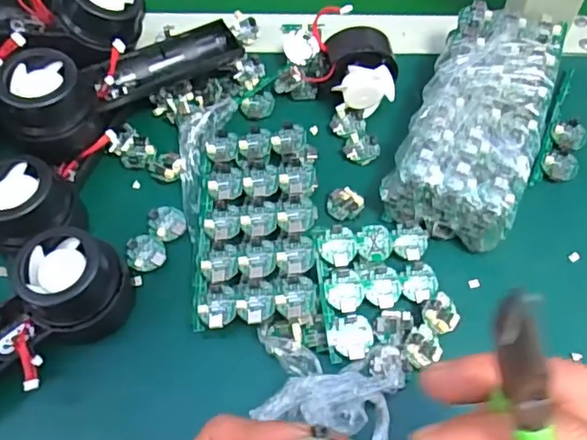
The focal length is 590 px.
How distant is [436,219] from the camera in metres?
0.363

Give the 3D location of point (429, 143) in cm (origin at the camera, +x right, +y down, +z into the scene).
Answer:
(8.5, -4.8, 36.0)

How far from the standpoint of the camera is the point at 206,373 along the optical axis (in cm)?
36.6

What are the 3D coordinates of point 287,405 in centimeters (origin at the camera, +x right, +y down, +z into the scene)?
(-0.3, 10.0, 31.8)

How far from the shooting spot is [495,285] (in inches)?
14.26

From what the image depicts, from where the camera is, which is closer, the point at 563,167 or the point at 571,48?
the point at 563,167

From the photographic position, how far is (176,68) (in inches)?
16.66

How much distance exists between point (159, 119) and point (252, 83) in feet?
0.240

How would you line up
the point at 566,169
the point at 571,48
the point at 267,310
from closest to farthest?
the point at 267,310, the point at 566,169, the point at 571,48

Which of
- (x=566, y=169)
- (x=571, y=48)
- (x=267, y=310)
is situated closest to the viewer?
(x=267, y=310)

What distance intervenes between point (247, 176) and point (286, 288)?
0.085m

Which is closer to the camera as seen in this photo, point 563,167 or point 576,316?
point 576,316

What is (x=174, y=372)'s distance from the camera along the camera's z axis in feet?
1.191

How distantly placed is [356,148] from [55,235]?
20.0 cm

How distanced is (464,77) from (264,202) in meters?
0.153

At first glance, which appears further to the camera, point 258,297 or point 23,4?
point 23,4

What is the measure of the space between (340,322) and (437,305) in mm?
59

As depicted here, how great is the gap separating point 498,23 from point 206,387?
1.018ft

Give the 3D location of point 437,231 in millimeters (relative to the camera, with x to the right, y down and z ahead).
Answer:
(91, 7, 369)

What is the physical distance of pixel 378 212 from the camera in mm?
388

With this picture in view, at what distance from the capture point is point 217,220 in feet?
1.226

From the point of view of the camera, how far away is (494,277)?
36.5 cm

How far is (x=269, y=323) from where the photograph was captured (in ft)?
1.159
